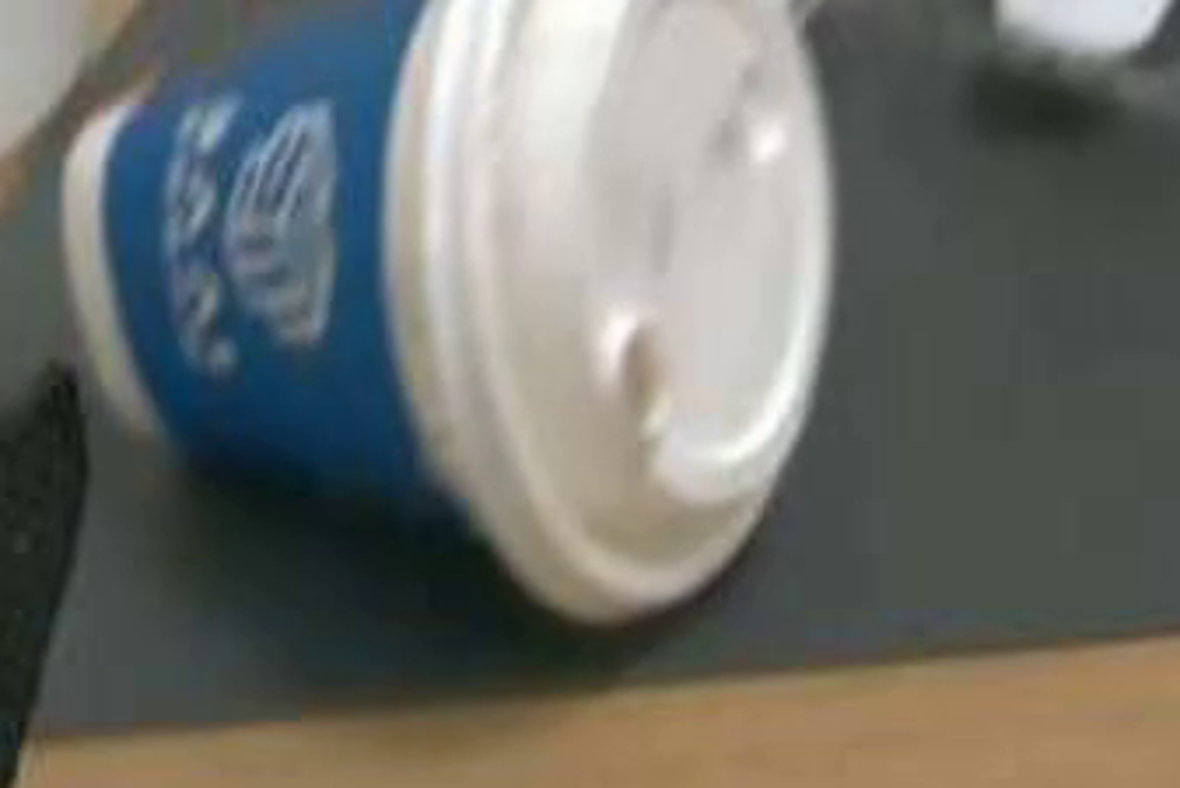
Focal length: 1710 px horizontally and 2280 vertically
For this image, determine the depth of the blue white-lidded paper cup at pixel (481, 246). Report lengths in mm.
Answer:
It's about 234 millimetres away.
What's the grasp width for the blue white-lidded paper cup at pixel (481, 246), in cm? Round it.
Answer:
12 centimetres wide.
